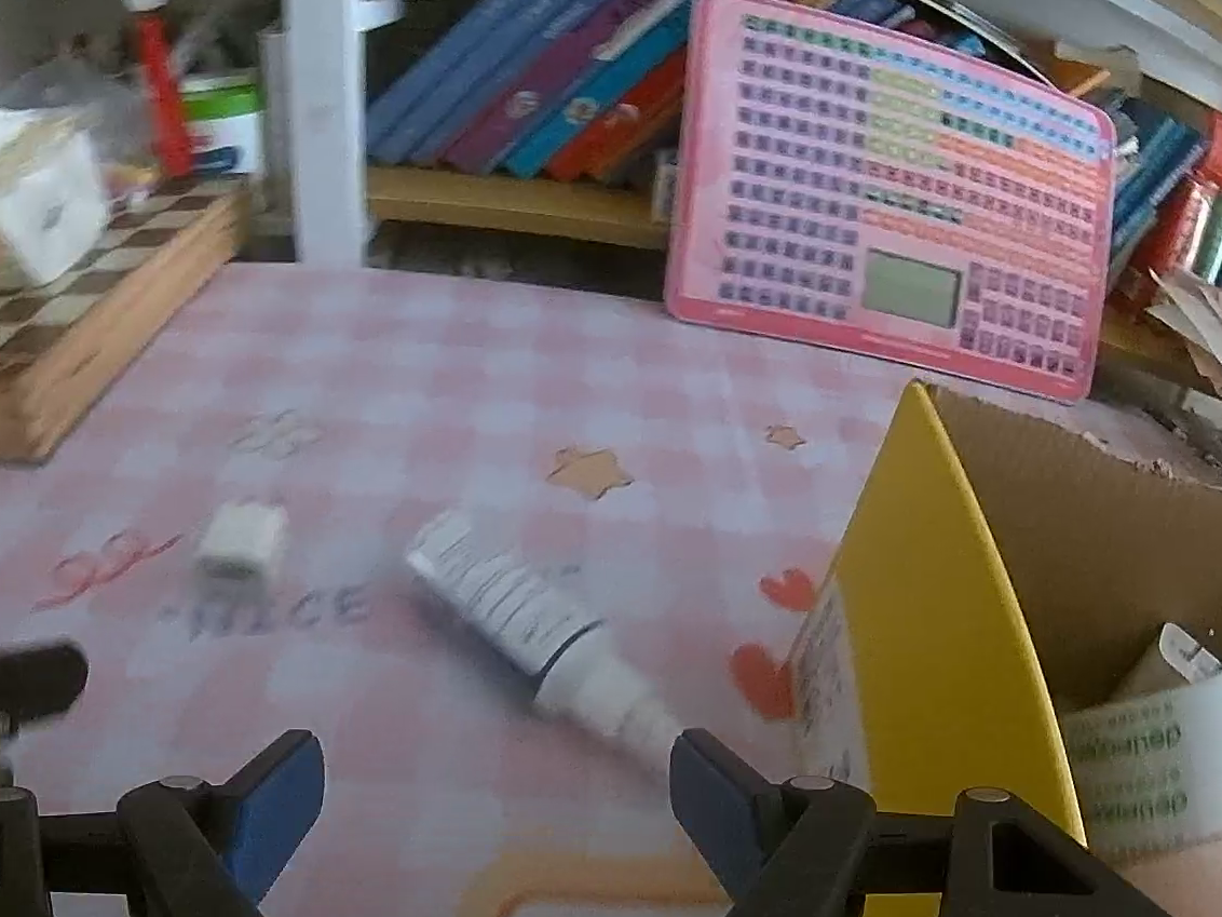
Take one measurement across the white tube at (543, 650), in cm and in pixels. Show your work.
Physical size ≈ 2.8 cm
Edge pixels: (519, 673), (588, 610)
Apparent size = √((588 − 519)² + (673 − 610)²) = 93 px
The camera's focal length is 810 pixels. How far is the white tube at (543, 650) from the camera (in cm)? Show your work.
Distance = focal length × physical size / apparent size = 810 × 2.8 / 93 = 24.4 cm
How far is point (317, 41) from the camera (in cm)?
39.9
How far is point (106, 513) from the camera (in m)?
0.32
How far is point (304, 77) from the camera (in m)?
0.41
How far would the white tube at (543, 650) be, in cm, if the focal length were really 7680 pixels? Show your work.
Distance = focal length × physical size / apparent size = 7680 × 2.8 / 93 = 231.2 cm
